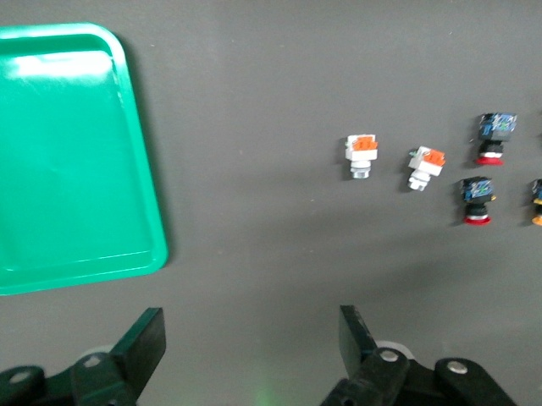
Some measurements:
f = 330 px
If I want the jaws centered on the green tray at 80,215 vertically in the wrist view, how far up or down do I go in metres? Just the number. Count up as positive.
0.023
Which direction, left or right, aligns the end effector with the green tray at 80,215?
left
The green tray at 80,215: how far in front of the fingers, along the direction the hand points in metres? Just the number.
0.307
